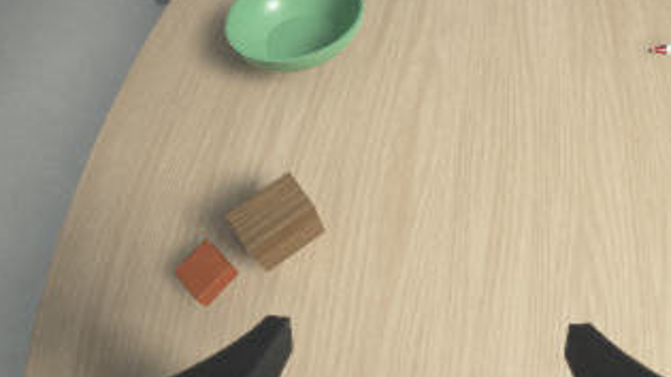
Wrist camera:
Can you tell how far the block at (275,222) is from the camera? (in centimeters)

27.6cm

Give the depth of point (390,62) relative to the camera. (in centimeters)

37.6cm

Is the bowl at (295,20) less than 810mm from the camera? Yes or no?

yes

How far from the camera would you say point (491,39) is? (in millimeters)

377mm

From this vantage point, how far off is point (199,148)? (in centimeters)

36.4cm

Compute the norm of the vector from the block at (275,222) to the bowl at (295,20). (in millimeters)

216mm

